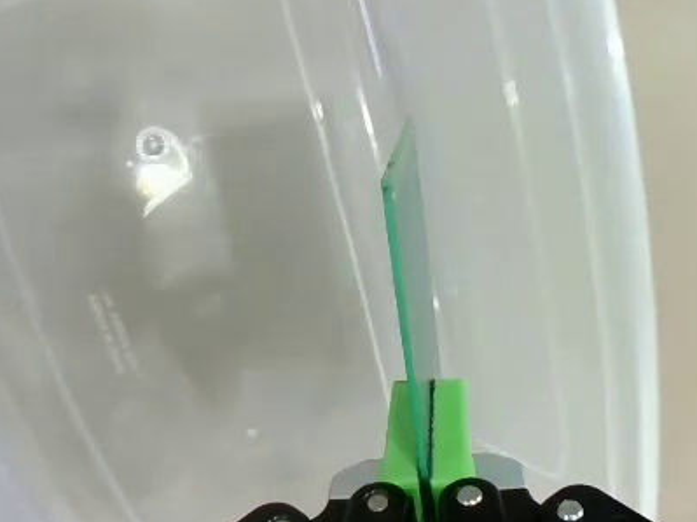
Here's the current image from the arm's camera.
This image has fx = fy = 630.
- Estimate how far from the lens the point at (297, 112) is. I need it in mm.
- approx. 222mm
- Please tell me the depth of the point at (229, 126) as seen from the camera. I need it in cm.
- approx. 21.4cm
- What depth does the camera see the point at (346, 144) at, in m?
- approx. 0.231m
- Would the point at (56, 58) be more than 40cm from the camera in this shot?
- nope
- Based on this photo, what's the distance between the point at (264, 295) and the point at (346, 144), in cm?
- approx. 6.3cm
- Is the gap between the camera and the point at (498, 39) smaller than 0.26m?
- yep
